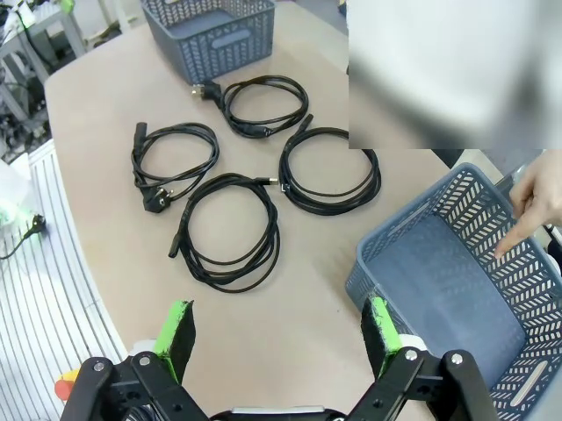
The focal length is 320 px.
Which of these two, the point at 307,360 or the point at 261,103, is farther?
the point at 261,103

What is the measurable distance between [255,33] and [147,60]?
0.278m

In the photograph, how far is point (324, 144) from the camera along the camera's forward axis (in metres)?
0.533

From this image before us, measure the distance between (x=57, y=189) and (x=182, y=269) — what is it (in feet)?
1.629

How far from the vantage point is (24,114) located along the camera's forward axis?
1435mm

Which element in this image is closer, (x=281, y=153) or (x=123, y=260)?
(x=123, y=260)

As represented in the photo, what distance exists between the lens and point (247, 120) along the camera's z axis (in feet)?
1.820

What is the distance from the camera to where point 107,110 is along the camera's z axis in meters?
0.576

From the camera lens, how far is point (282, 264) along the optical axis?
0.441 m

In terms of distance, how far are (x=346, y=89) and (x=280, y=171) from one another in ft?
0.810

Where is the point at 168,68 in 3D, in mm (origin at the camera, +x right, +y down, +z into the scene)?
(-253, -332, 626)

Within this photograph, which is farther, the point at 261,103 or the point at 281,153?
the point at 261,103

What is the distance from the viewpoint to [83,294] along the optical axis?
55.5 centimetres

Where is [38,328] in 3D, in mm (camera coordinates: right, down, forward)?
(-527, 241, 514)

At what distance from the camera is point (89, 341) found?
513mm

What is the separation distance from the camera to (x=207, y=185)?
484mm

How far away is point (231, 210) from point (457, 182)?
0.334 metres

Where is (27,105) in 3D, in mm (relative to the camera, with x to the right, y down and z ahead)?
(-1639, -722, 1488)

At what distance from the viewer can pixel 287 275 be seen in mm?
435

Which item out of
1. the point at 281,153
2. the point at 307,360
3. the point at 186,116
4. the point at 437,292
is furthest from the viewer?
the point at 186,116

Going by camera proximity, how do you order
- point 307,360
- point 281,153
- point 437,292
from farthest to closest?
point 281,153, point 437,292, point 307,360

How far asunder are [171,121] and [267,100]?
18.6 centimetres

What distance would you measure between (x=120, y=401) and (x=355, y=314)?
368mm
